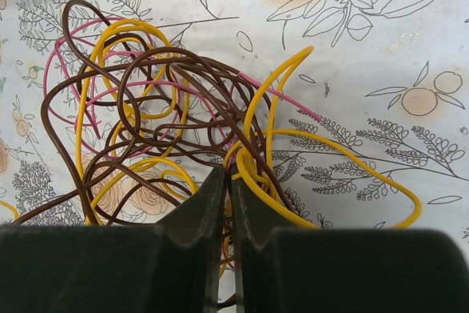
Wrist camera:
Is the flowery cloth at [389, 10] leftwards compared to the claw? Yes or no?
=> no
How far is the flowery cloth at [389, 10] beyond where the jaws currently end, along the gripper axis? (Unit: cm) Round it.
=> The flowery cloth at [389, 10] is 3 centimetres ahead.
